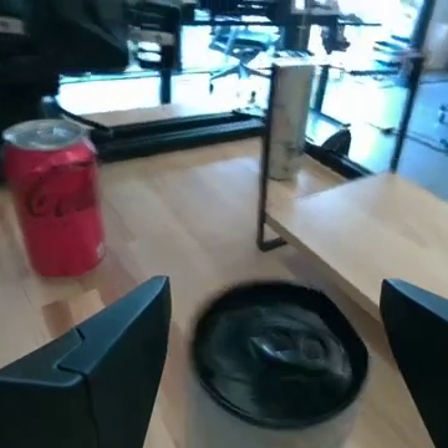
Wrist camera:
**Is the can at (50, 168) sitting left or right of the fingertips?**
Left.

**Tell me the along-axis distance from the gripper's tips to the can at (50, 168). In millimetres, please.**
190 millimetres.

